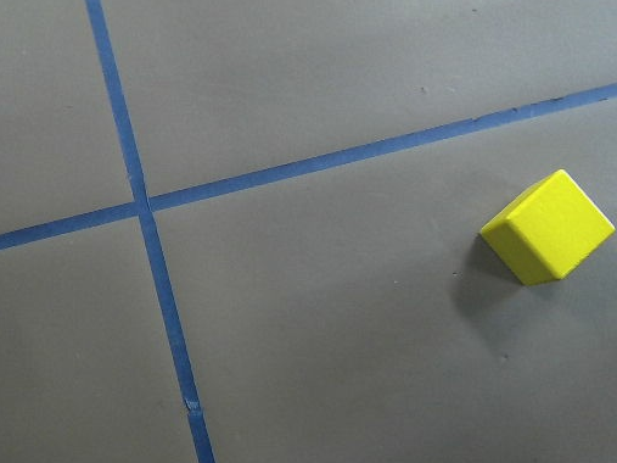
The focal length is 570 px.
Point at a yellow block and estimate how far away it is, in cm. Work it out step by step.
Location: (551, 227)
Edges: (507, 266), (587, 196)
Span in pixels = √((587 - 507)² + (266 - 196)²) = 106 px
Actual span ≈ 6.4 cm
Distance = focal length · actual span / span in pixels = 570 · 6.4 / 106 = 34.4 cm
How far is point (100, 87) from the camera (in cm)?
38.2
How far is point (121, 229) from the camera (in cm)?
37.1
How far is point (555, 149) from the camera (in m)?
0.398
